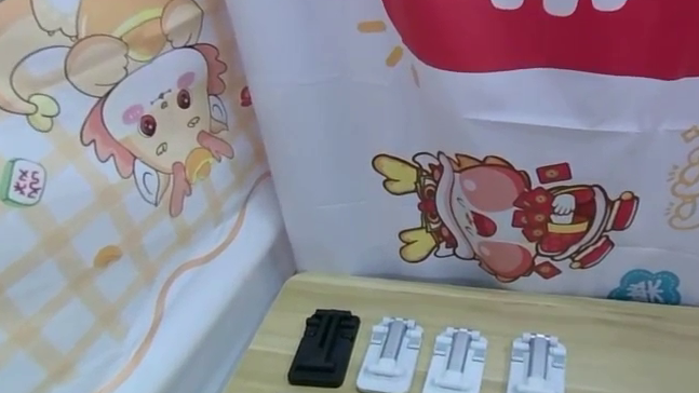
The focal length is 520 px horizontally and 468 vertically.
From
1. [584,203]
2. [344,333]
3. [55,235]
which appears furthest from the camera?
[344,333]

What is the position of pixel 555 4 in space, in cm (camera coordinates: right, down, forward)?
(19.3, -20.1, 45.9)

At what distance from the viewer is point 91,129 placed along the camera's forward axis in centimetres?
52.3

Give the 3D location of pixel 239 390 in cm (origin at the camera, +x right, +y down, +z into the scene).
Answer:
(-12.9, 26.3, 67.2)

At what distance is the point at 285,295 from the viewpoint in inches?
31.46

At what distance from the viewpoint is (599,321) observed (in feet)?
2.187

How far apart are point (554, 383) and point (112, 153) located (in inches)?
21.75

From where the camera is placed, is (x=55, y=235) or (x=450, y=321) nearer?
(x=55, y=235)

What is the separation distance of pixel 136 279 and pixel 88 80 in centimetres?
23.4

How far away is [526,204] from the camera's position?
623 millimetres

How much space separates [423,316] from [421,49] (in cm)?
40.7

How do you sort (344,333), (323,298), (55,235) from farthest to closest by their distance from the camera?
(323,298) > (344,333) > (55,235)

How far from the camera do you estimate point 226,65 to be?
2.252 ft

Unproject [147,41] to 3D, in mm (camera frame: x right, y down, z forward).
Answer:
(-201, -175, 559)

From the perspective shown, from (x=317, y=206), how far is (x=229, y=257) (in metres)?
0.140

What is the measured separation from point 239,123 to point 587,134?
1.509 ft

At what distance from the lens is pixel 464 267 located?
30.61 inches

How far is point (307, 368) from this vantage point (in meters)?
0.675

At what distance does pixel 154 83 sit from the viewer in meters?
0.586

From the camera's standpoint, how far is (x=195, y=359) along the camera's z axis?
0.703m

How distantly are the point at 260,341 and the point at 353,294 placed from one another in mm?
146
